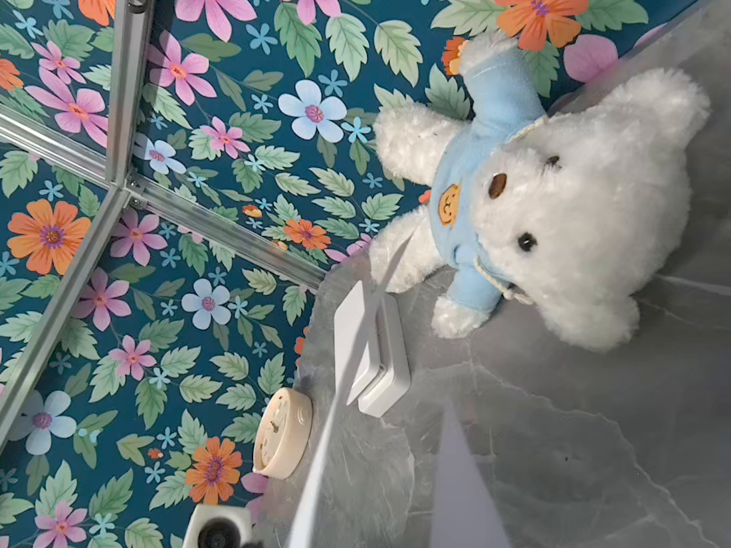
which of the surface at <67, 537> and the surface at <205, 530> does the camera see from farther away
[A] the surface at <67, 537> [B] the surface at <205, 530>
[A] the surface at <67, 537>
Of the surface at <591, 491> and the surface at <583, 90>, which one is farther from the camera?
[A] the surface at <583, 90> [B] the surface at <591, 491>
[A] the surface at <583, 90>
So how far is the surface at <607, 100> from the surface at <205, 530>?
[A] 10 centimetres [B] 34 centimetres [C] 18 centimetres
[B] 34 centimetres
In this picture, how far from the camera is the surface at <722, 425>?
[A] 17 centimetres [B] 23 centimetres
[B] 23 centimetres
